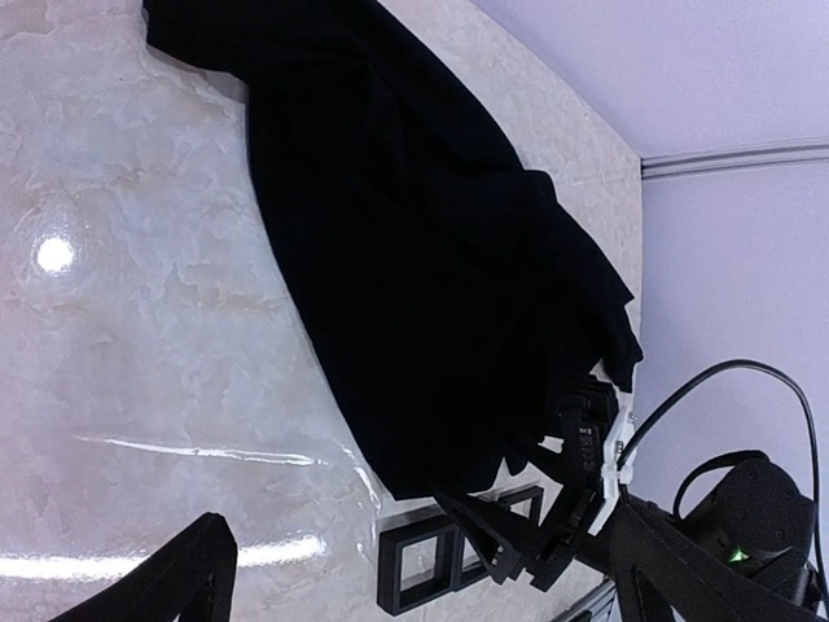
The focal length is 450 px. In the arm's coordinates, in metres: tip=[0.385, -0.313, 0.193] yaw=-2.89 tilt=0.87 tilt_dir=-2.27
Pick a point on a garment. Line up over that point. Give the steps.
Garment: at (456, 301)
Going straight down, the gripper lands at: (186, 408)
Error right in the picture ≈ 0.196 m
Error up in the picture ≈ 0.064 m
Picture right, in the arm's axes = (cos(yaw), sin(yaw)) = (cos(-2.89), sin(-2.89)) = (-0.969, -0.249)
Picture up, in the arm's axes = (-sin(yaw), cos(yaw)) = (0.249, -0.969)
Move = error right · picture right + error up · picture up = 0.196 · (-0.969, -0.249) + 0.064 · (0.249, -0.969) = (-0.174, -0.111) m
New position = tip + move = (0.385, -0.313) + (-0.174, -0.111) = (0.211, -0.424) m
Distance to move = √((-0.174)² + (-0.111)²) = 0.206 m
Lined up to begin with (within 0.02 m)? 0.206 ≥ 0.02, so no
